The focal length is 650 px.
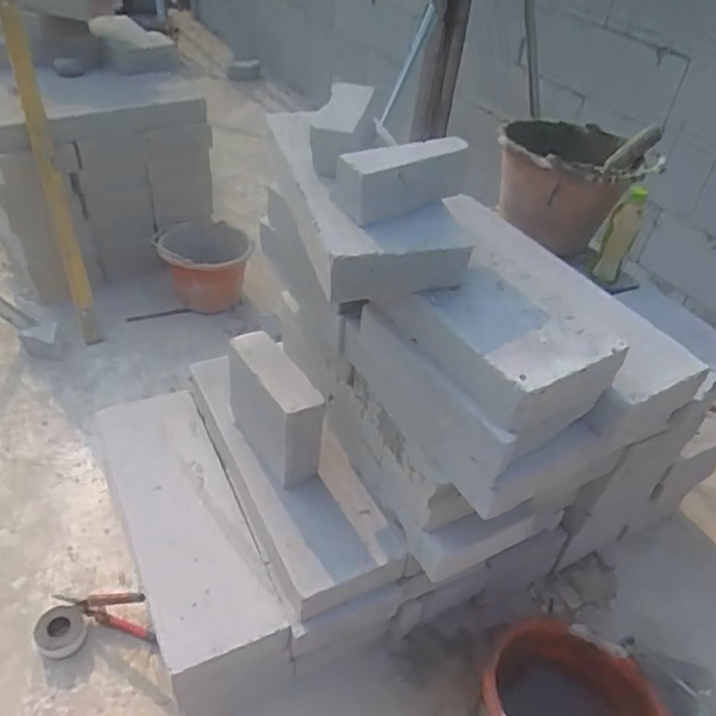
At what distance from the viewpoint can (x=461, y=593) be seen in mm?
1280

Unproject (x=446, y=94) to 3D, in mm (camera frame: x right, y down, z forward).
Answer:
(372, -1106, 2730)

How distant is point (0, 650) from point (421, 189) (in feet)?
3.710

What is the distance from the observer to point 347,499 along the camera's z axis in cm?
118.3

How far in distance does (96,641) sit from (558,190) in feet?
4.001

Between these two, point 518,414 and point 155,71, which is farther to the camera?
point 155,71

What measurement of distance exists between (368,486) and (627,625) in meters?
0.707

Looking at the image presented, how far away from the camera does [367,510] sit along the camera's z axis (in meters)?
1.170

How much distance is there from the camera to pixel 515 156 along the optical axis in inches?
48.50

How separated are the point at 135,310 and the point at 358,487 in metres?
1.115

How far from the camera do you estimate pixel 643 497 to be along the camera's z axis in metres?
1.424

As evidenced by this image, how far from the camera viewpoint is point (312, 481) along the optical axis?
1.196 metres

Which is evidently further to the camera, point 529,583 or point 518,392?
point 529,583

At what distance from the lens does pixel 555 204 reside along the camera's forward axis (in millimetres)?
1239

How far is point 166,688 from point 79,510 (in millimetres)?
469

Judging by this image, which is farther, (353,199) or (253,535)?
(253,535)

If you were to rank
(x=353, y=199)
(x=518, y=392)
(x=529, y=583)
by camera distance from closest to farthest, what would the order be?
(x=518, y=392) < (x=353, y=199) < (x=529, y=583)

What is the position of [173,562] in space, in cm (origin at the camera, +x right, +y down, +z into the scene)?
(-32.5, 36.2, 115.0)

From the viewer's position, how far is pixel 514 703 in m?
1.285

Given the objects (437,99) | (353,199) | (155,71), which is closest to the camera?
(353,199)

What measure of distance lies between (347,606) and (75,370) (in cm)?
112.9

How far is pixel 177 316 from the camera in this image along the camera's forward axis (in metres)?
1.997

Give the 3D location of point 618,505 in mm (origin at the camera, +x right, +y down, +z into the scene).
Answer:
(565, 320, 1413)
